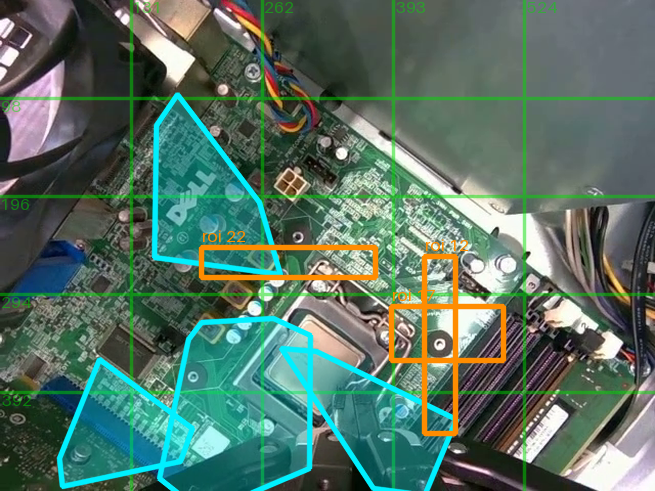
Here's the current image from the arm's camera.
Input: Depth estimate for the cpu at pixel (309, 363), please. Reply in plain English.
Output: It's about 168 millimeters away.
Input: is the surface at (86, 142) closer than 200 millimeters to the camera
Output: yes
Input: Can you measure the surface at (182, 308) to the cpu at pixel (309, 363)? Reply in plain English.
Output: They're about 59 millimeters apart.
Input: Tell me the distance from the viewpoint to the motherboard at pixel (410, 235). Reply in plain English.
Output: 172 millimeters.
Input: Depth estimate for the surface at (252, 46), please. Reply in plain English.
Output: Maybe 176 millimeters.
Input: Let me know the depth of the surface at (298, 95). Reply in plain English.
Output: Looks like 143 millimeters.
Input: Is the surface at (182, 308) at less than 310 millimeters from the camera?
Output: yes
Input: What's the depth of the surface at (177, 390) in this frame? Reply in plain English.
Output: The camera is 175 millimeters from the surface at (177, 390).
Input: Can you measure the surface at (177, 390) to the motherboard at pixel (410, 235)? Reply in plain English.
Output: The distance is about 121 millimeters.
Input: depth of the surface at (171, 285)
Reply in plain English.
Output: Somewhere near 174 millimeters.
